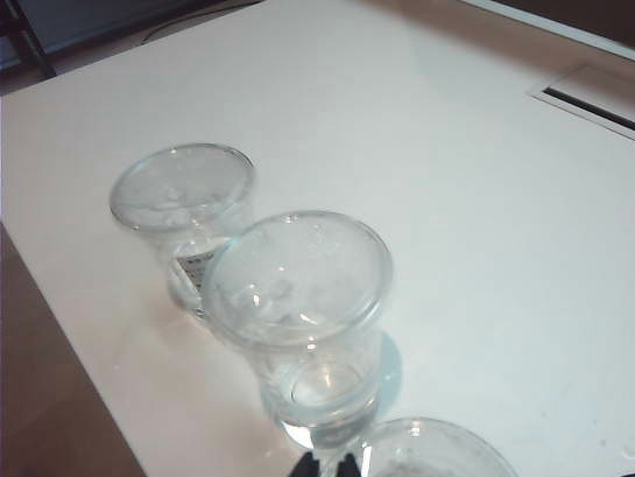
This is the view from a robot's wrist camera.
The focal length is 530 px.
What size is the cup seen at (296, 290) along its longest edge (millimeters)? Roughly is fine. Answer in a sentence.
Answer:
The length of the cup seen at (296, 290) is about 125 mm.
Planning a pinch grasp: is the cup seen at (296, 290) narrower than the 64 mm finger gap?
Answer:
No.
